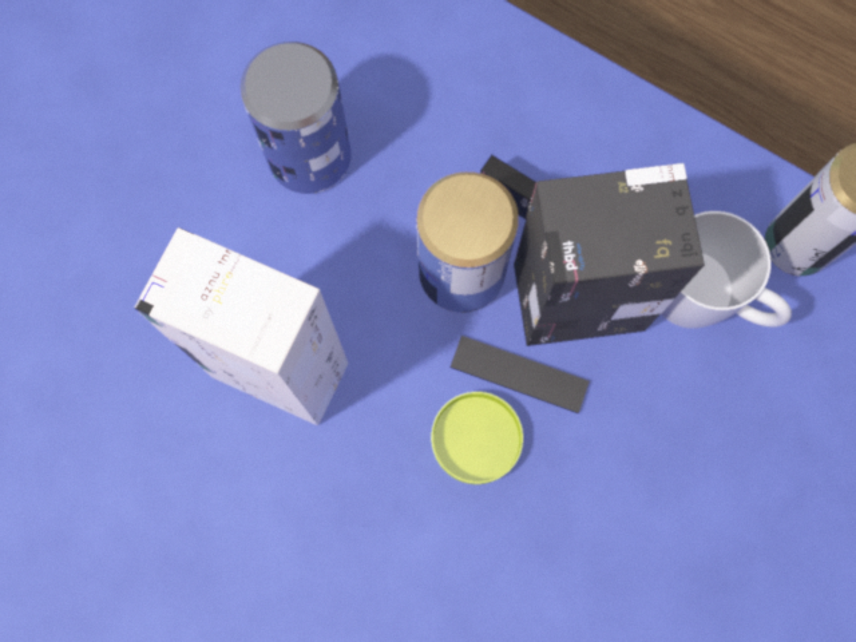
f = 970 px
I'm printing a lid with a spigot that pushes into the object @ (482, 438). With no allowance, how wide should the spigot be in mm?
63 millimeters
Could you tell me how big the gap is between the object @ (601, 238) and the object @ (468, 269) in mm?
7 millimeters
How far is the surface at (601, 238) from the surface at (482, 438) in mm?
201 millimeters
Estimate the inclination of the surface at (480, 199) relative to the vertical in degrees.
90°
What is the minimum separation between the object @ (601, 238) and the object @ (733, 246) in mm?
5 millimeters
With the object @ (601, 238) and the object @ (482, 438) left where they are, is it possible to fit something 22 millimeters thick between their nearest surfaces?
Yes
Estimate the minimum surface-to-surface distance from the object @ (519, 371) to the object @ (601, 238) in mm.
9 millimeters
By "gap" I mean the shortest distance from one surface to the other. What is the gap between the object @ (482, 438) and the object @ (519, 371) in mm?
12 millimeters
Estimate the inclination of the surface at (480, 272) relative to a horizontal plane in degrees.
90°
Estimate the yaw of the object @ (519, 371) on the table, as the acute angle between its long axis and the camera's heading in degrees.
70°
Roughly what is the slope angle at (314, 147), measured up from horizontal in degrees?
90°
